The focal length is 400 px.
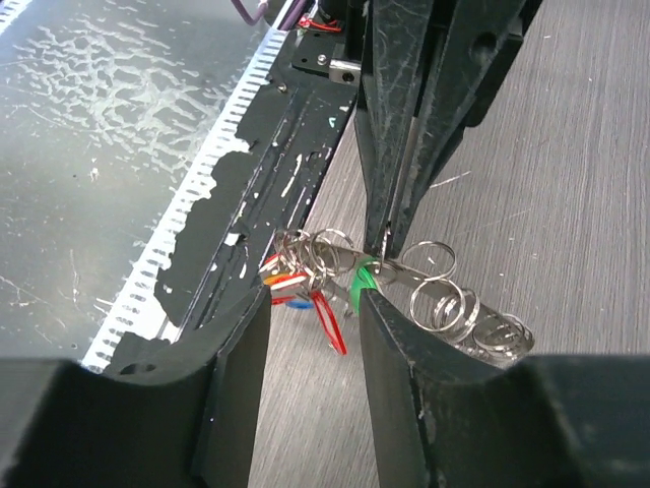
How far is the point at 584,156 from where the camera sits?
1.198 feet

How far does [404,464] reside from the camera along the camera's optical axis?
7.6 centimetres

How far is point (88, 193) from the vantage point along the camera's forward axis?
0.392 meters

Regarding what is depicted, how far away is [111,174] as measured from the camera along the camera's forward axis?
0.399m

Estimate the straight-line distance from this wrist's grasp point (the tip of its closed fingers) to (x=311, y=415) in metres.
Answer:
0.184

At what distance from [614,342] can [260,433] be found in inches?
10.92

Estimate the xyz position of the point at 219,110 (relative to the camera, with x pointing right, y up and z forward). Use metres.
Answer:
(-0.105, 0.146, 0.420)

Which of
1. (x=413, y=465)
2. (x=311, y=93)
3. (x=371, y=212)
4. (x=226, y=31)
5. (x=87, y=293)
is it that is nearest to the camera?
(x=413, y=465)

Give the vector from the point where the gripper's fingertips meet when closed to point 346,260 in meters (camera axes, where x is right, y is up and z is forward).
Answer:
(0.014, 0.012, 0.025)

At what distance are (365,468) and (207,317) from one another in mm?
169

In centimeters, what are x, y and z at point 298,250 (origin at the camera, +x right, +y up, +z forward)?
(-1.0, -0.1, 18.4)

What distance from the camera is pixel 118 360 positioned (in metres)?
0.325

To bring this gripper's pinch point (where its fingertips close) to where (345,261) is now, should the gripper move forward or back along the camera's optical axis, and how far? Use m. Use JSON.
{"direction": "forward", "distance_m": 0.025}

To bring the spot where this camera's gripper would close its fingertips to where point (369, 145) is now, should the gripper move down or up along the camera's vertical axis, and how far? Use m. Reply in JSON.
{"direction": "up", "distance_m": 0.065}

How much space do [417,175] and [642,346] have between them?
27.7 cm

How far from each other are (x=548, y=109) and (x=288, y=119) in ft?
0.846

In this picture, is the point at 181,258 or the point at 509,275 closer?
the point at 509,275

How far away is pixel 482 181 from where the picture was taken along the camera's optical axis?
364 millimetres

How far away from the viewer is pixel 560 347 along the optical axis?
11.91 inches

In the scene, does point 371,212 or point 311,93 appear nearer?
point 371,212

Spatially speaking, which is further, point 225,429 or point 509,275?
point 509,275

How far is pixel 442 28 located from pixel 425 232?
0.749 feet

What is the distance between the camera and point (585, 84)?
0.397 metres

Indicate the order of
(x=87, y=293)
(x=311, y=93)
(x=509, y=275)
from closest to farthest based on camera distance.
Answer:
1. (x=509, y=275)
2. (x=87, y=293)
3. (x=311, y=93)

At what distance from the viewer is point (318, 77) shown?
427mm

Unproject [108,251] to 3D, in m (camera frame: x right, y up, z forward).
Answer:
(-0.195, -0.003, 0.365)

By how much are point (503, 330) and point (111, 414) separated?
16.4 centimetres
